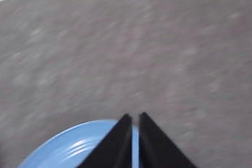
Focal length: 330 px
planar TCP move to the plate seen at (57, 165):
0.091 meters to the left, 0.204 meters down
